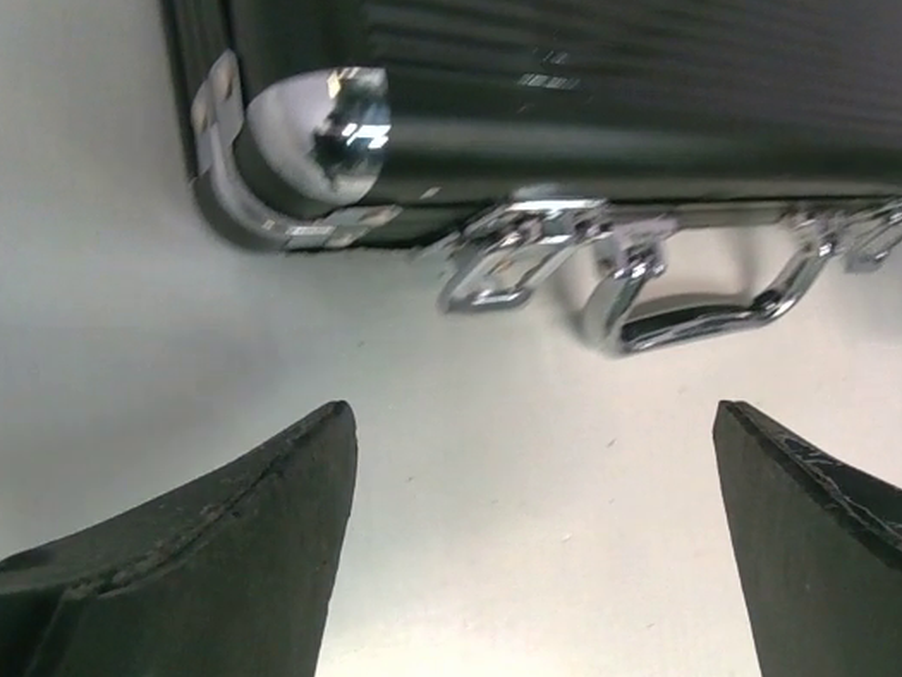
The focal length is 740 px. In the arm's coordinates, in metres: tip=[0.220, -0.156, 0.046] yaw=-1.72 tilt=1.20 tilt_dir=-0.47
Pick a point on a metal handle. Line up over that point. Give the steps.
Metal handle: at (633, 262)
Spot straight below the gripper: (427, 428)
Error right in the picture ≈ 0.039 m
Error up in the picture ≈ 0.042 m
Picture right, in the arm's axes = (cos(yaw), sin(yaw)) = (cos(-1.72), sin(-1.72)) = (-0.149, -0.989)
Picture up, in the arm's axes = (-sin(yaw), cos(yaw)) = (0.989, -0.149)
Move = error right * picture right + error up * picture up = 0.039 * (-0.149, -0.989) + 0.042 * (0.989, -0.149) = (0.036, -0.045) m
Goal = tip + move = (0.220, -0.156) + (0.036, -0.045) = (0.256, -0.201) m
Distance to move = sqrt(0.036^2 + (-0.045)^2) = 0.058 m
Lined up already (within 0.02 m)? 0.058 >= 0.02, so no
